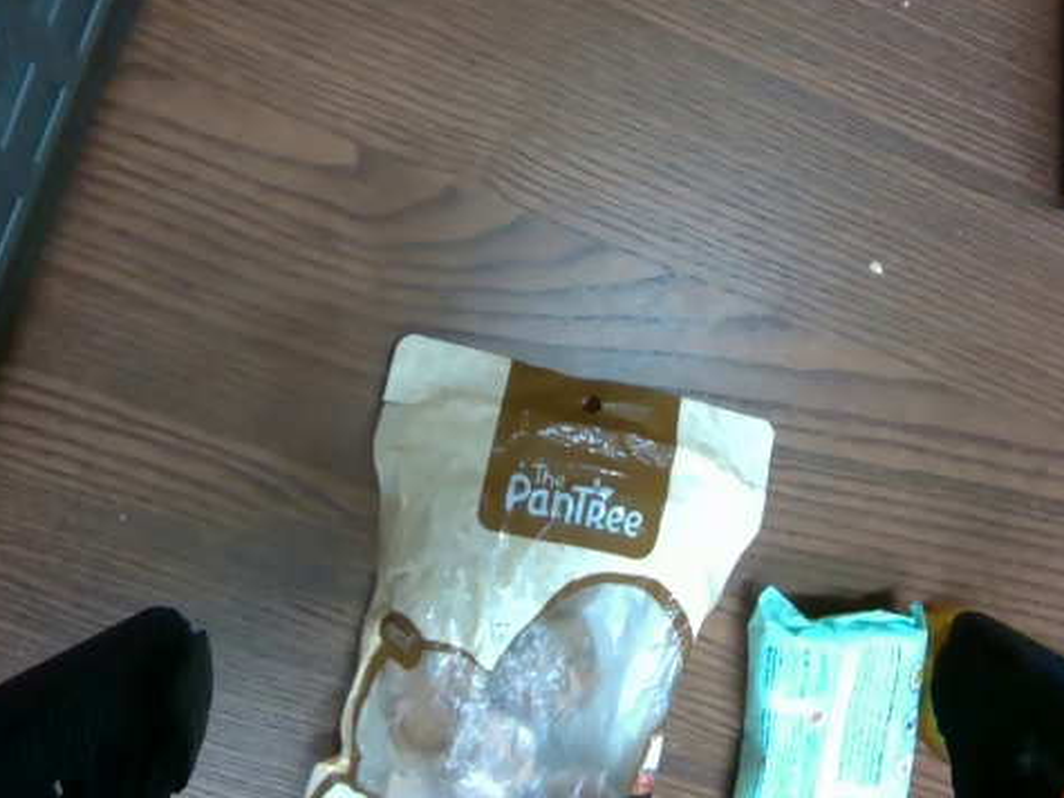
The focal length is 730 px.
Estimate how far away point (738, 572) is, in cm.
31.2
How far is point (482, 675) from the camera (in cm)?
26.5
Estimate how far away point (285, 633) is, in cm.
29.0
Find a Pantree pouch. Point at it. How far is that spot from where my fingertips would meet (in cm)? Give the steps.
Where the fingertips would meet: pixel (542, 653), depth ≈ 9.5 cm
Pantree pouch: pixel (547, 577), depth ≈ 26.7 cm
Ahead = object depth - fingertip depth = 26.7 - 9.5 = 17.2 cm
Right of the fingertips ≈ 0.0 cm
Down from the fingertips ≈ 3.2 cm
Straight-line distance = sqrt(ahead^2 + right^2 + down^2) = sqrt(17.2^2 + 0.0^2 + 3.2^2) = 17.5 cm
